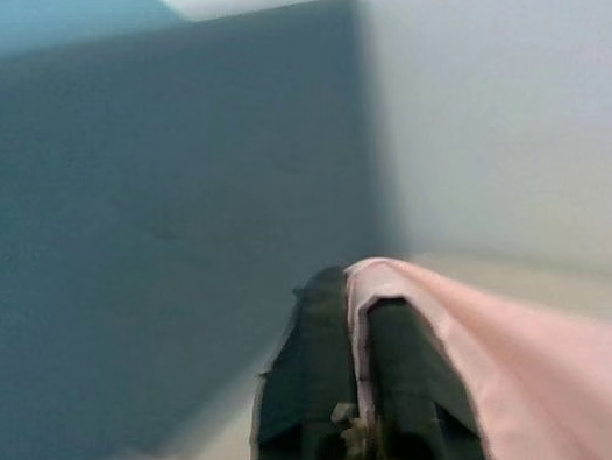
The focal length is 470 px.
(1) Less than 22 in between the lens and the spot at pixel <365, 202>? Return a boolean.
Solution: false
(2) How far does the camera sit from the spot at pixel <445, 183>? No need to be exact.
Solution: 82 cm
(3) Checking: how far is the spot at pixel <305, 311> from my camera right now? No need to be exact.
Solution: 8 cm
